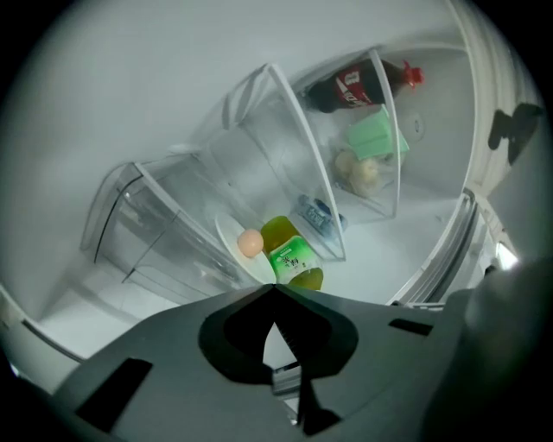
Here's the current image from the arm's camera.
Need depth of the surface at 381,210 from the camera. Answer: 337 millimeters
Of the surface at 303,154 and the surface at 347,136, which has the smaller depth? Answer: the surface at 347,136
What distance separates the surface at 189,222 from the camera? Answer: 134 millimeters
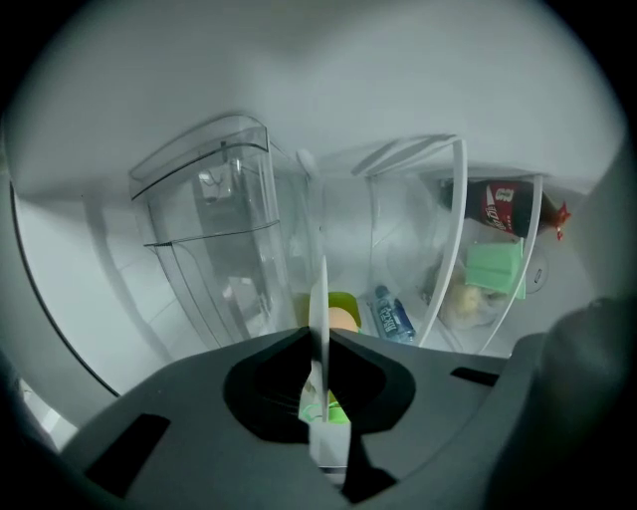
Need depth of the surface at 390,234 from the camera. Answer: 392 millimeters
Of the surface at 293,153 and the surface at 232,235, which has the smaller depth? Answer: the surface at 232,235
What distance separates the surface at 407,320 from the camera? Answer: 305 millimeters
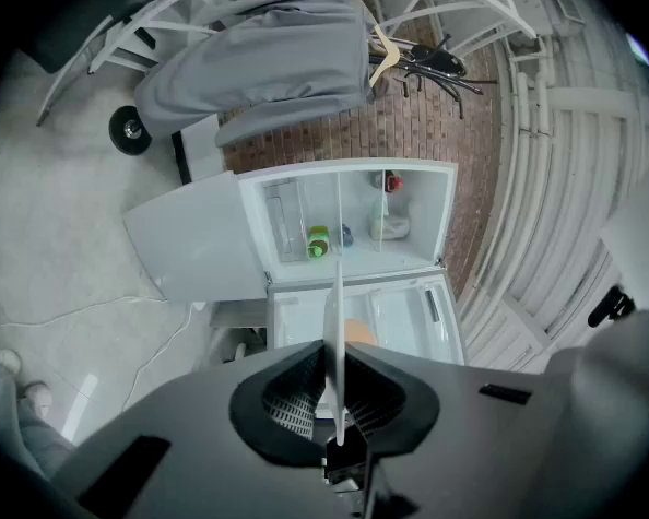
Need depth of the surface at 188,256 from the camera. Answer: 558 millimeters
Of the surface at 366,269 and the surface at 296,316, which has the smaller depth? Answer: the surface at 296,316
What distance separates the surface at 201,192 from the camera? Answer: 446 millimeters
